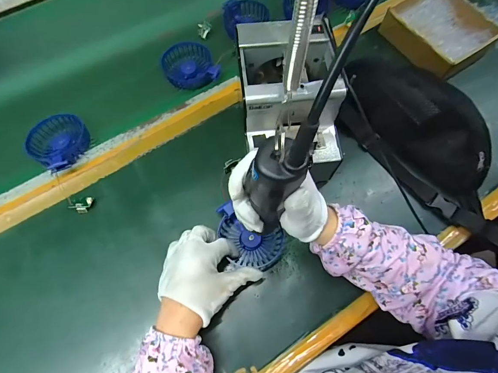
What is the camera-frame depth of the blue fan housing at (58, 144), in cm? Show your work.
Edges: (79, 117), (36, 161)
Actual size parallel to the image plane ≈ 9.6 cm
Size in pixels = √((79 − 36)² + (161 − 117)²) = 62 px
Focal length ≈ 300 px
Distance = focal length × actual size ÷ size in pixels = 300 × 9.6 ÷ 62 = 46.5 cm
